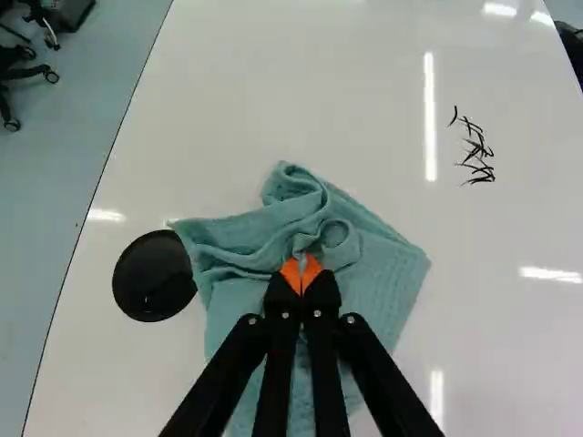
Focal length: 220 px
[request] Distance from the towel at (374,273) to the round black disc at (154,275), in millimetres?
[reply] 214 mm.
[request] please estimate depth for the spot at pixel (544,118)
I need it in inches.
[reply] 10.3 in.
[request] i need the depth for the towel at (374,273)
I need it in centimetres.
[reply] 20.1 cm.
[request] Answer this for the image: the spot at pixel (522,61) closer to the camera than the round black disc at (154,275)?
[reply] No.
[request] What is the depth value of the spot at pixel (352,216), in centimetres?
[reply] 21.5 cm.
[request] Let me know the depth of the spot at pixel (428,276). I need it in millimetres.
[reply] 212 mm.
